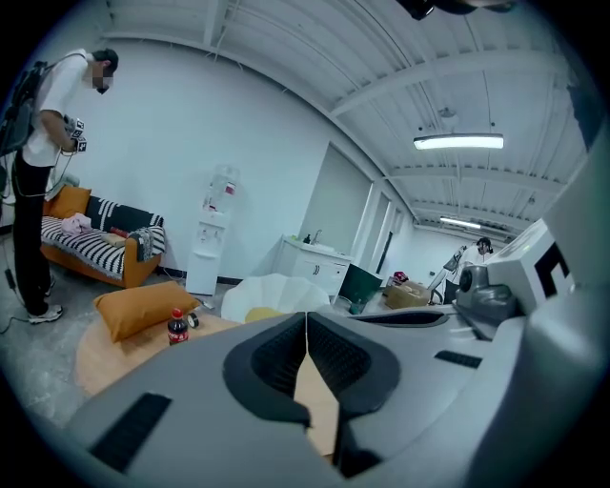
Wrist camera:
the surface at (270,165) or the surface at (388,216) in front:
The surface at (270,165)
the surface at (354,183) distance to camera:
2.59 metres
Euclidean the surface at (354,183)–the surface at (270,165):
1.71 metres
the surface at (203,172) range from camera:
1.23 metres
the surface at (203,172) → the surface at (411,251) length:
5.73 metres
distance the surface at (388,216) to the surface at (182,165):
4.22 metres
closer to viewer the surface at (182,165) vs the surface at (316,186):
The surface at (182,165)
the surface at (411,251) distance to camera:
4.32 metres
